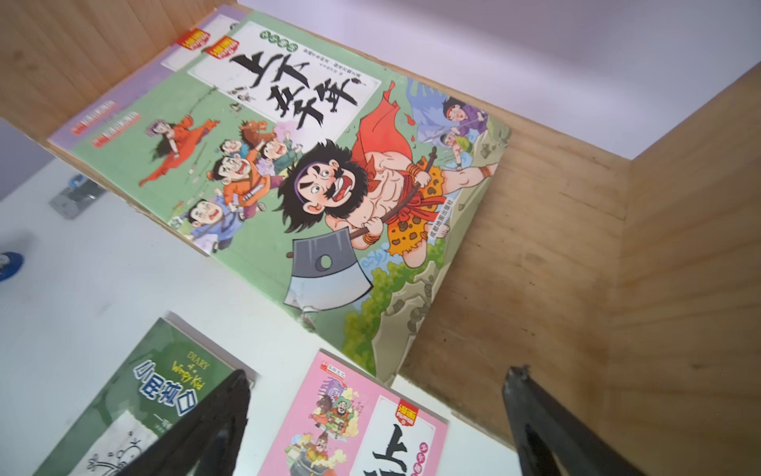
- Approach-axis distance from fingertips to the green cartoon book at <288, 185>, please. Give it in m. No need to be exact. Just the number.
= 0.10
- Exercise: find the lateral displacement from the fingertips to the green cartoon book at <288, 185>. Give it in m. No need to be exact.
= 0.05 left
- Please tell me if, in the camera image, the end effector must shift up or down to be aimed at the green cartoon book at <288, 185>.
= up
